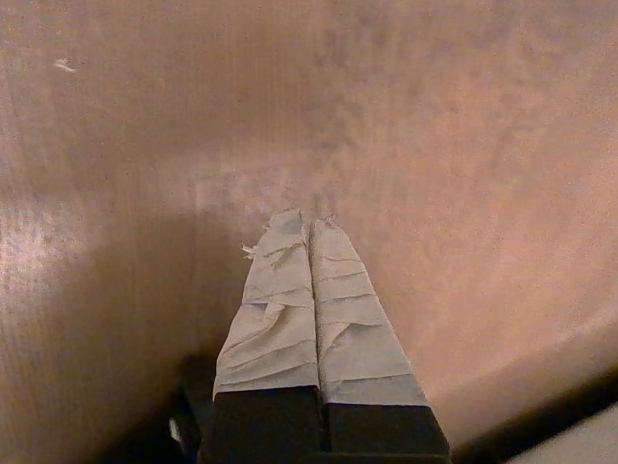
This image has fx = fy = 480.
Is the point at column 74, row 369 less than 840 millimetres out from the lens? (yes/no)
yes
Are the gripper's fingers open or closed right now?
The gripper is closed, with its two fingers pressed together.
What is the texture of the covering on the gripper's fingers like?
Wrinkled and layered, with frayed edges
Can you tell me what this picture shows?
A robot gripper with two closed, tape-wrapped fingers is seen above a bare brown surface that looks like wood.
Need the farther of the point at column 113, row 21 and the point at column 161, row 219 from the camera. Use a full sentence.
From the camera's viewpoint, the farther of the point at column 113, row 21 and the point at column 161, row 219 is the point at column 161, row 219.
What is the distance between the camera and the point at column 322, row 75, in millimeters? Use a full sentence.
The distance between the lens and the point at column 322, row 75 is 471 millimetres.
